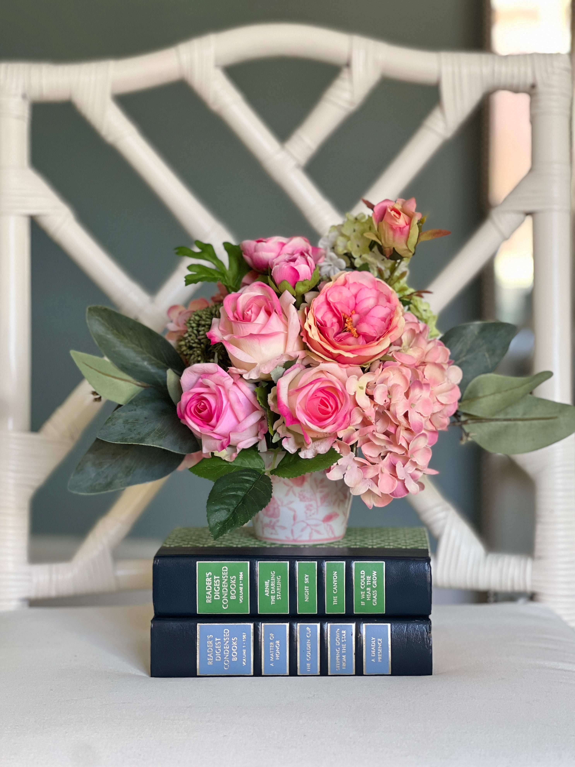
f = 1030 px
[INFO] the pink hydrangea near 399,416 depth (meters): 0.691
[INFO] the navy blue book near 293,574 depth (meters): 0.710
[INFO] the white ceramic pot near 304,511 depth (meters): 0.757
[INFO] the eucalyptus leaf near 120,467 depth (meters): 0.756
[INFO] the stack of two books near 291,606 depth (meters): 0.710
